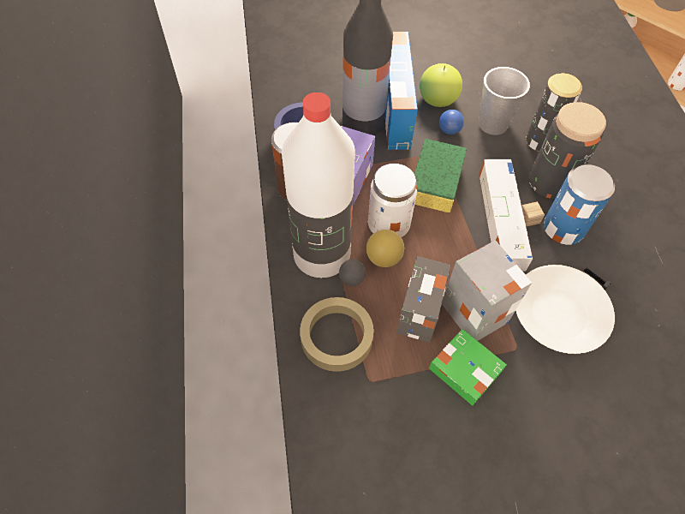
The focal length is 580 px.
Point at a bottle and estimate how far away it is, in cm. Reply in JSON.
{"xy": [319, 188], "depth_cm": 69.2}
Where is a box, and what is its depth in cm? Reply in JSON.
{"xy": [505, 210], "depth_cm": 90.1}
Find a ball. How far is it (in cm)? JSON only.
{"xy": [385, 248], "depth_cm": 84.2}
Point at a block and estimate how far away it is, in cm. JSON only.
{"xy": [533, 213], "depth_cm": 91.2}
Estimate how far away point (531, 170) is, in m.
0.970
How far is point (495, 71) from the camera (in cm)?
98.5
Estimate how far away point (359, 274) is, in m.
0.840
